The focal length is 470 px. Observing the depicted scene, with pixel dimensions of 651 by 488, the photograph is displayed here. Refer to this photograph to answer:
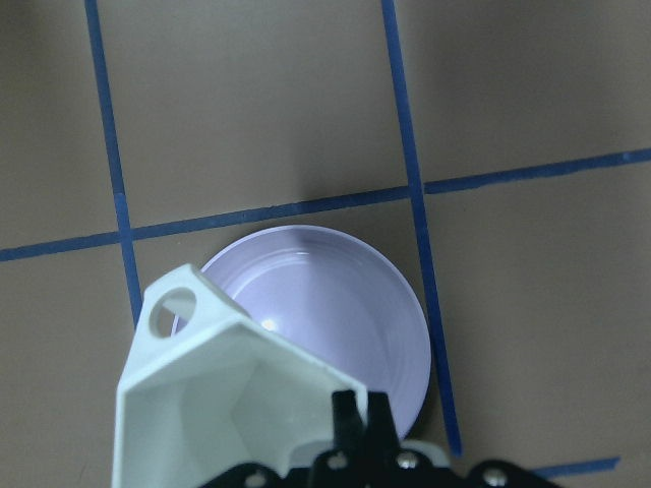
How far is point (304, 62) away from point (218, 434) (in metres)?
0.29

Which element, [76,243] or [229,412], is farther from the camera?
[76,243]

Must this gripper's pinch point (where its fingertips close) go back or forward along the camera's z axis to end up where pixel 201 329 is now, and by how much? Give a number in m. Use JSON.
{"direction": "forward", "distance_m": 0.028}

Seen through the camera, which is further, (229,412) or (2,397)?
(2,397)

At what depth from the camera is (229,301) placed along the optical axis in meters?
0.20

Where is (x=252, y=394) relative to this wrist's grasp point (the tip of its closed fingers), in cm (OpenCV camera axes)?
(-4.6, 0.9, 4.9)

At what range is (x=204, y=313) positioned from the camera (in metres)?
0.20

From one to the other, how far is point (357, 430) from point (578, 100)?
1.139ft

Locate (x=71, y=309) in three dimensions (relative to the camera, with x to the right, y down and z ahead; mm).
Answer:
(-215, 55, 390)

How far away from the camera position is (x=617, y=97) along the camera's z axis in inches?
14.53

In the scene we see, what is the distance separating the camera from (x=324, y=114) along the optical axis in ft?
1.24

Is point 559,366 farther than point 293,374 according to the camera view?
Yes

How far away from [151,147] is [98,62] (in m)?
0.08

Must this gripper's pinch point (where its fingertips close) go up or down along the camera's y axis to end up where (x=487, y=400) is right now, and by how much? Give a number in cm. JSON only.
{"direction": "down", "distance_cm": 6.8}

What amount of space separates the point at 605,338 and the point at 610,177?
128 mm

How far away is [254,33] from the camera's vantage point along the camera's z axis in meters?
0.38

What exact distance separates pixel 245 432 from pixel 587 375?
11.60 inches

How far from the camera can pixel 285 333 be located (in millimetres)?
380

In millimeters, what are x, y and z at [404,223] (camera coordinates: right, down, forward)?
(60, -16, 378)

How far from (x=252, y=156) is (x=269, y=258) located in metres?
0.08

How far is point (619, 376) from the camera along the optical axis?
0.37 m

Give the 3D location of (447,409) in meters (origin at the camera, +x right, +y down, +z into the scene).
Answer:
(0.095, 0.134, 0.380)

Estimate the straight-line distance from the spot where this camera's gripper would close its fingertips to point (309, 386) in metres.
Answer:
0.04

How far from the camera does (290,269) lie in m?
0.38

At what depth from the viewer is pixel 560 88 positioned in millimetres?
371
